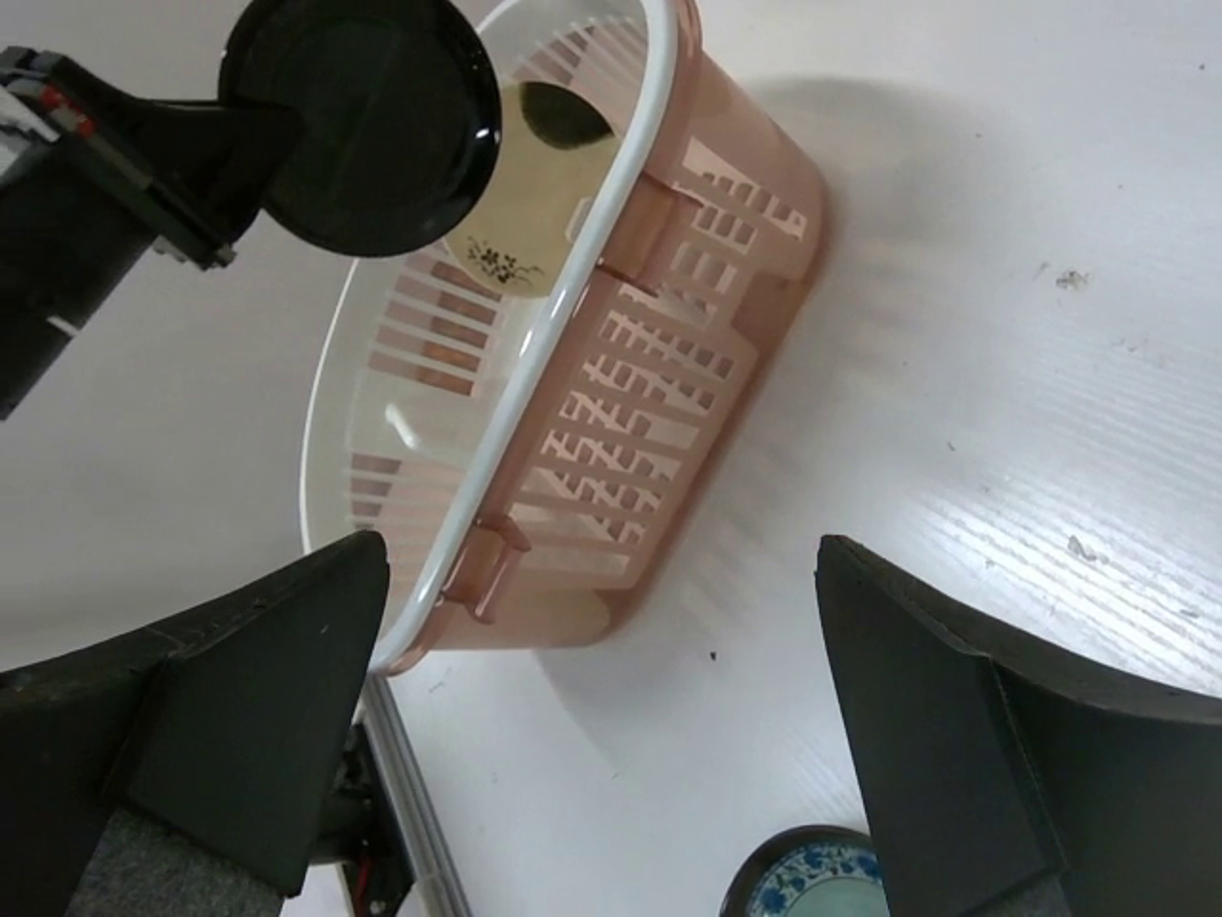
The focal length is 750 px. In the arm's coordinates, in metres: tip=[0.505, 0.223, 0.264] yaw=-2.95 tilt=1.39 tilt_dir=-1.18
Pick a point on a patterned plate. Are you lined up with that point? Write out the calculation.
Patterned plate: pixel (812, 870)
Where the gripper would land if lowered straight down: (1062, 671)
Gap right in the picture ≈ -0.126 m
Gap up in the picture ≈ -0.076 m
Picture right, in the arm's axes = (cos(yaw), sin(yaw)) = (cos(-2.95), sin(-2.95)) = (-0.982, -0.190)
Picture up, in the arm's axes = (-sin(yaw), cos(yaw)) = (0.190, -0.982)
Move = gap right × picture right + gap up × picture up = -0.126 × (-0.982, -0.190) + (-0.076) × (0.190, -0.982) = (0.109, 0.099) m
New position = tip + move = (0.505, 0.223) + (0.109, 0.099) = (0.614, 0.322) m
Distance to move = √(0.109² + 0.099²) = 0.147 m
Lined up (within 0.02 m)? 0.147 ≥ 0.02, so no
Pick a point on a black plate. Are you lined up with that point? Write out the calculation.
Black plate: pixel (388, 81)
Where the gripper would land if lowered straight down: (1062, 671)
Gap right in the picture ≈ -0.190 m
Gap up in the picture ≈ 0.308 m
Picture right, in the arm's axes = (cos(yaw), sin(yaw)) = (cos(-2.95), sin(-2.95)) = (-0.982, -0.190)
Picture up, in the arm's axes = (-sin(yaw), cos(yaw)) = (0.190, -0.982)
Move = gap right × picture right + gap up × picture up = -0.190 × (-0.982, -0.190) + 0.308 × (0.190, -0.982) = (0.245, -0.266) m
New position = tip + move = (0.505, 0.223) + (0.245, -0.266) = (0.750, -0.043) m
Distance to move = √(0.245² + (-0.266)²) = 0.362 m
Lined up (within 0.02 m)? 0.362 ≥ 0.02, so no
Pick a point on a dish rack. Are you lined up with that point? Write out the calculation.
Dish rack: pixel (527, 444)
Where the gripper would land if lowered straight down: (1062, 671)
Gap right in the picture ≈ -0.163 m
Gap up in the picture ≈ 0.108 m
Picture right, in the arm's axes = (cos(yaw), sin(yaw)) = (cos(-2.95), sin(-2.95)) = (-0.982, -0.190)
Picture up, in the arm's axes = (-sin(yaw), cos(yaw)) = (0.190, -0.982)
Move = gap right × picture right + gap up × picture up = -0.163 × (-0.982, -0.190) + 0.108 × (0.190, -0.982) = (0.181, -0.075) m
New position = tip + move = (0.505, 0.223) + (0.181, -0.075) = (0.686, 0.148) m
Distance to move = √(0.181² + (-0.075)²) = 0.196 m
Lined up (within 0.02 m)? 0.196 ≥ 0.02, so no
